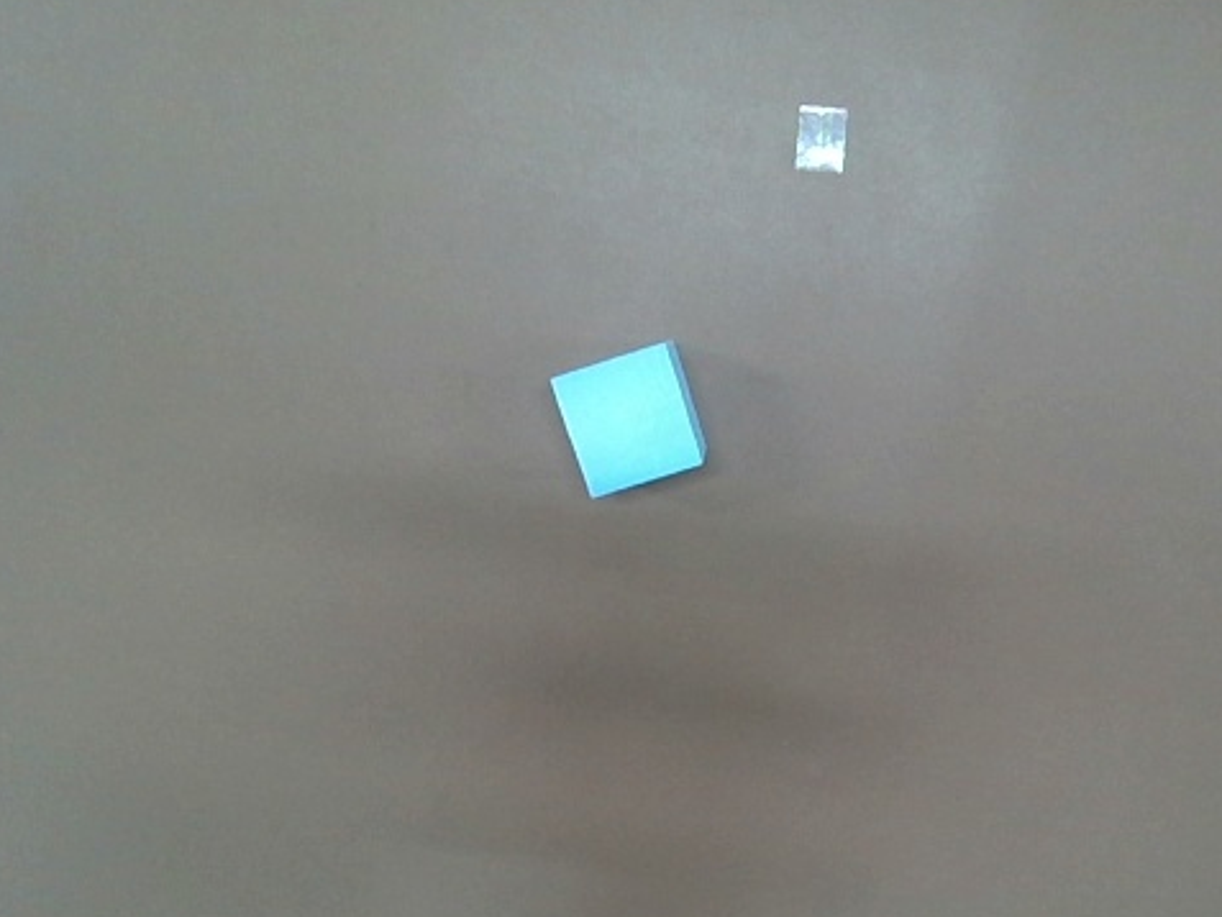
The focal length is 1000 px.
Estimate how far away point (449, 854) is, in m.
0.621
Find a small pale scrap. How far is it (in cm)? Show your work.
Position in the image: (823, 139)
Edges: (819, 169), (824, 105)
Size in the image = √((824 - 819)² + (169 - 105)²) = 64 px
Actual size ≈ 3.0 cm
Depth = focal length × actual size / size in the image = 1000 × 3.0 / 64 = 46.9 cm
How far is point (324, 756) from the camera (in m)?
0.602
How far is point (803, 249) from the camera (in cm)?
51.0
